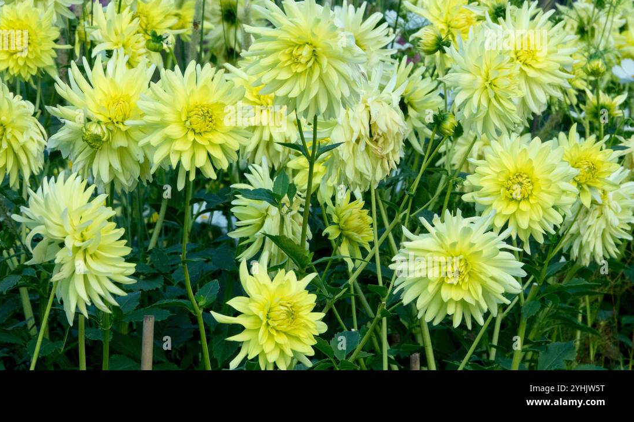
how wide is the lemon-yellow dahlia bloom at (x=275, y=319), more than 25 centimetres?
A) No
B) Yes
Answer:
A)
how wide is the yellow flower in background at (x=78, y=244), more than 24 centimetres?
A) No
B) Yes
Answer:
A)
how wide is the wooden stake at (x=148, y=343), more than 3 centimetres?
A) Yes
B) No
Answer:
B)
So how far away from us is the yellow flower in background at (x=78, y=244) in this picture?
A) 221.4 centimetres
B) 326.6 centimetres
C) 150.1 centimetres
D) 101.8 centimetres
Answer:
A)
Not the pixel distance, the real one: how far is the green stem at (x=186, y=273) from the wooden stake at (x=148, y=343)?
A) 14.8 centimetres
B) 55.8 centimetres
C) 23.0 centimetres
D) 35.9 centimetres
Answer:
A)
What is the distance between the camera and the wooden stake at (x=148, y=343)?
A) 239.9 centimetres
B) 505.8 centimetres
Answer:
A)
